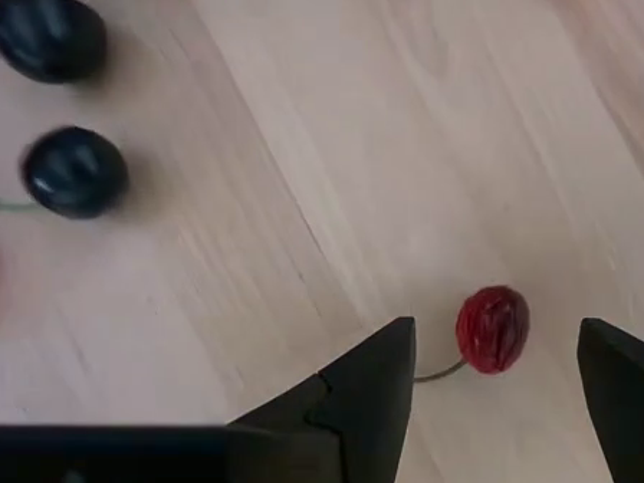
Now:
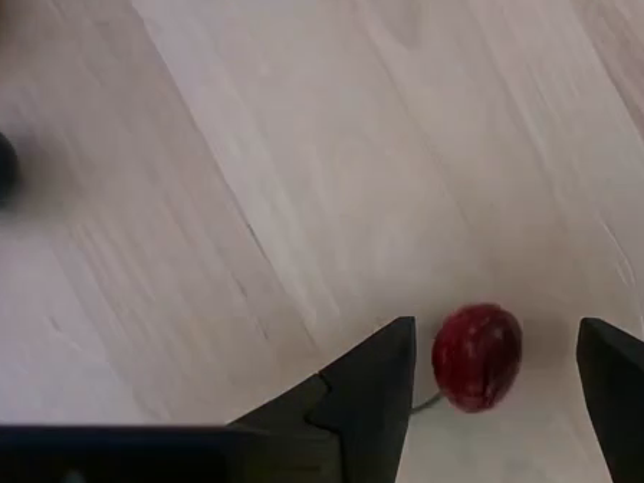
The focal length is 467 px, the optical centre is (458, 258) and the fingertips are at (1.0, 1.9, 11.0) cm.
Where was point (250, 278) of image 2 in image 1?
[306, 264]
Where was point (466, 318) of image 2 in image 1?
[482, 297]
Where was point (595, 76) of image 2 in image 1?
[590, 101]
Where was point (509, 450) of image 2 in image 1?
[522, 410]
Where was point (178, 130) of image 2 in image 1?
[250, 143]
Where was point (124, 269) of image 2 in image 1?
[205, 257]
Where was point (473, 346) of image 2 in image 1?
[489, 318]
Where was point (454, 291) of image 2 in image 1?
[473, 275]
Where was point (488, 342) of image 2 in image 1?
[500, 316]
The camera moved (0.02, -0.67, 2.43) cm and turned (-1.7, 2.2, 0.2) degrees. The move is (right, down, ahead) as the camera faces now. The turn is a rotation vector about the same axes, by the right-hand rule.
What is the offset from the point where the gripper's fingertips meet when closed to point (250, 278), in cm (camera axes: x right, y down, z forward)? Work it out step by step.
In image 1: (306, 264)
Lens distortion: small
With the camera's turn undone = (306, 264) rotated by (1.7, -2.2, -0.2) degrees = (286, 251)
Parallax in x = 286 - 250 = 36 px
Pixels from centre = 286 - 458 = -172 px
Depth = (focal length × move right - pixels from centre × move ahead) / parallax = (467 × 0.02 - (-172) × 2.43) / 36 = (9.34 - (-417.96)) / 36 = 427.3 / 36 = 11.9 cm
Right of the camera = (x - centre x) × depth / focal length = (250 - 458) × 11.9 / 467 = -5.3 cm
Down from the camera = (y - centre y) × depth / focal length = (278 - 258) × 11.9 / 467 = 0.5 cm
From the fingertips = (right, down, depth) - fingertips = (-5.3, 0.5, 11.9) - (1.0, 1.9, 11.0) = (-6.3, -1.4, 0.9) cm
Would the fingertips close on that exact spot? no
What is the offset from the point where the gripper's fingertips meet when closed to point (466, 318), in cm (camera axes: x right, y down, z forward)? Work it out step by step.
In image 1: (482, 297)
Lens distortion: small
With the camera's turn undone = (482, 297) rotated by (1.7, -2.2, -0.2) degrees = (464, 283)
Parallax in y = 283 - 318 = -35 px
Pixels from centre = 283 - 258 = 25 px
Depth = (focal length × move down - pixels from centre × move ahead) / parallax = (467 × (-0.67) - 25 × 2.43) / (-35) = (-312.89 - 60.75) / (-35) = -373.64 / (-35) = 10.7 cm
Right of the camera = (x - centre x) × depth / focal length = (466 - 458) × 10.7 / 467 = 0.2 cm
Down from the camera = (y - centre y) × depth / focal length = (318 - 258) × 10.7 / 467 = 1.4 cm
From the fingertips = (right, down, depth) - fingertips = (0.2, 1.4, 10.7) - (1.0, 1.9, 11.0) = (-0.8, -0.5, -0.3) cm
Would the fingertips close on that exact spot? yes
